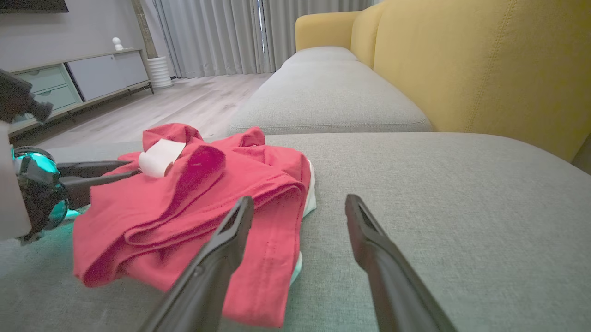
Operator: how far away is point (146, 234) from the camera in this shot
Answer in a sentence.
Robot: Seen from the camera, point (146, 234) lies at a depth of 0.148 metres.
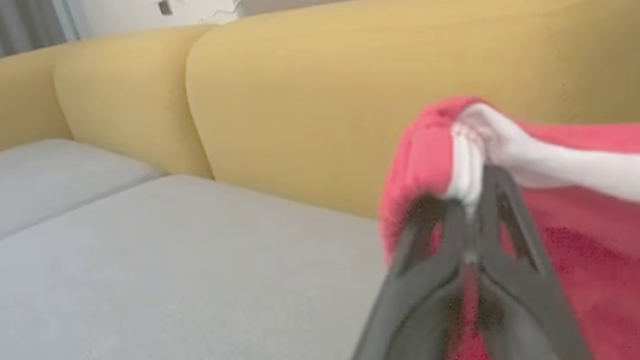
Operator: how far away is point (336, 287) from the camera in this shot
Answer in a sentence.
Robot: Seen from the camera, point (336, 287) lies at a depth of 0.794 metres.
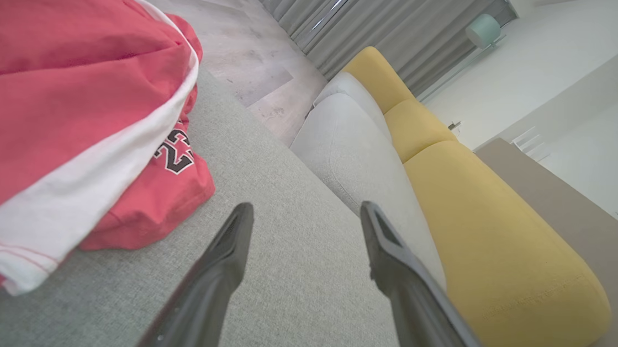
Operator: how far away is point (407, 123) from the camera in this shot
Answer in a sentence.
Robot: Seen from the camera, point (407, 123) lies at a depth of 2.132 metres.
